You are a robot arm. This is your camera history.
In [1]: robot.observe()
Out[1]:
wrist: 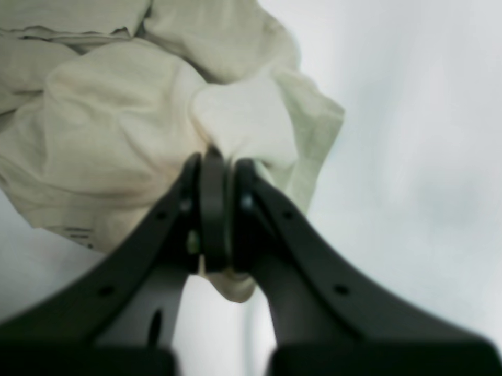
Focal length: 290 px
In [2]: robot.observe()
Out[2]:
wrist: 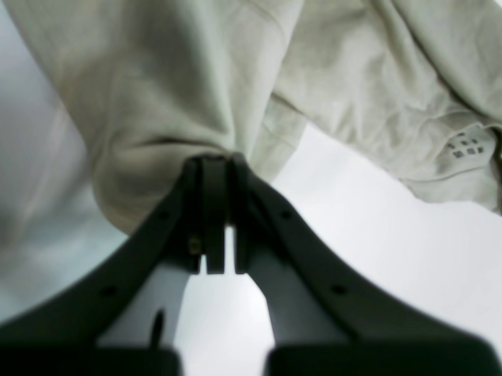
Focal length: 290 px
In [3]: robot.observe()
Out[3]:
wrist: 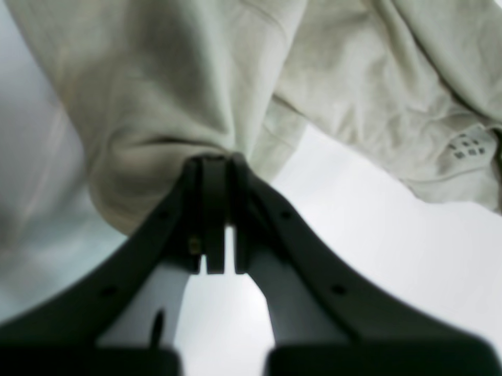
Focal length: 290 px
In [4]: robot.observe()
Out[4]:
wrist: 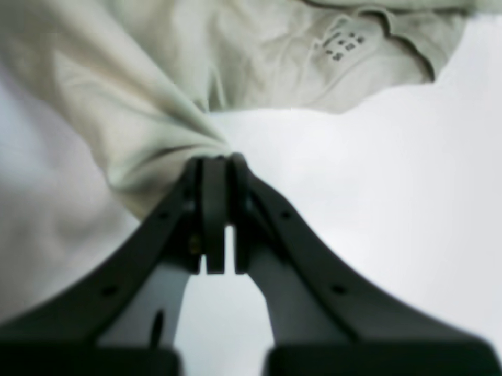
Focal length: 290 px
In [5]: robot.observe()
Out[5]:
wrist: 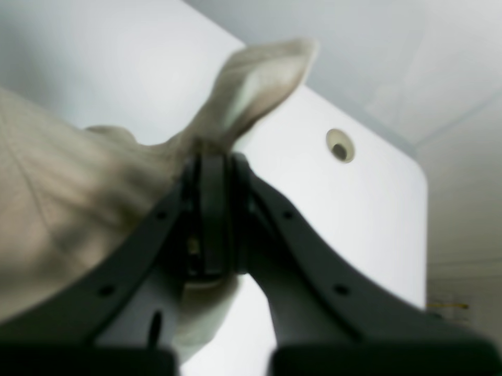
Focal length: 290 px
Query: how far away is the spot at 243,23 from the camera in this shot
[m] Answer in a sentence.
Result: The spot at 243,23 sits 0.484m from the camera.
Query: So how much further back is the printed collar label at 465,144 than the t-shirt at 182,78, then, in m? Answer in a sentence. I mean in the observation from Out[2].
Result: The distance from the camera to the printed collar label at 465,144 exceeds that to the t-shirt at 182,78 by 0.090m.
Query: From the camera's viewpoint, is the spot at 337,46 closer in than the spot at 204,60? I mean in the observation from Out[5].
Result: no
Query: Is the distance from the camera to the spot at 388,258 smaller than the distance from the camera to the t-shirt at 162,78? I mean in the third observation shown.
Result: no
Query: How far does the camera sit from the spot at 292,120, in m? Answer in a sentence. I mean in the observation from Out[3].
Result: The spot at 292,120 sits 0.172m from the camera.
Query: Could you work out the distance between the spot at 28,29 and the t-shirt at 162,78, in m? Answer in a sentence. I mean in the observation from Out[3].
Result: The Euclidean distance from the spot at 28,29 to the t-shirt at 162,78 measures 0.067m.
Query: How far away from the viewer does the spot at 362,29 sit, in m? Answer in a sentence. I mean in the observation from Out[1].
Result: Seen from the camera, the spot at 362,29 lies at a depth of 0.241m.
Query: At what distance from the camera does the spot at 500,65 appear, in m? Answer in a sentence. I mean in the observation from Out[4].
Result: The spot at 500,65 appears at a camera distance of 0.281m.
